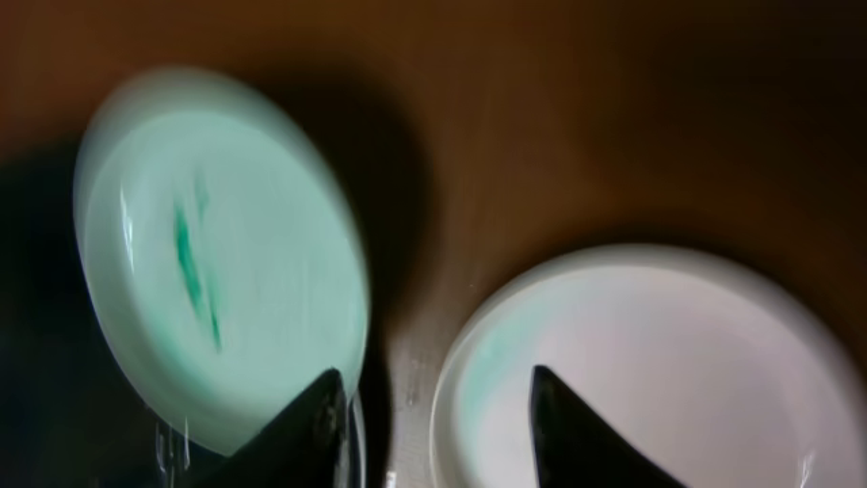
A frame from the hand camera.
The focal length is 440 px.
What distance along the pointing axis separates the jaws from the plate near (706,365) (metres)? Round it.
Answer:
Around 0.09 m forward.
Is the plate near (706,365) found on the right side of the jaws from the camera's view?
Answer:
Yes.
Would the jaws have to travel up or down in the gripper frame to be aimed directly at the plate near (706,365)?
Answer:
It's down in the gripper's frame.
